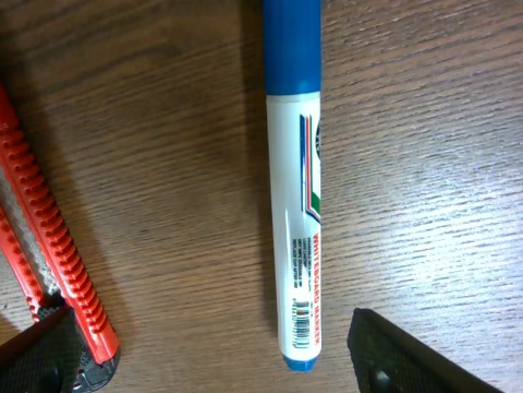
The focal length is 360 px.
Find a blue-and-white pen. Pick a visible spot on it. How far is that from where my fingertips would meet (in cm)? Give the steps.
Where the fingertips would meet: pixel (216, 325), depth ≈ 9.5 cm
Blue-and-white pen: pixel (291, 15), depth ≈ 8.8 cm
Forward = object depth − fingertip depth = 8.8 − 9.5 = -0.7 cm
Right of the fingertips ≈ 1.9 cm
Down from the fingertips ≈ -8.0 cm
Total distance = √(forward² + right² + down²) = √((-0.7)² + 1.9² + (-8.0)²) = 8.3 cm
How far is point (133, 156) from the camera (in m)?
0.120
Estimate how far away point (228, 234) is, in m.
0.127
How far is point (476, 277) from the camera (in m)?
0.125
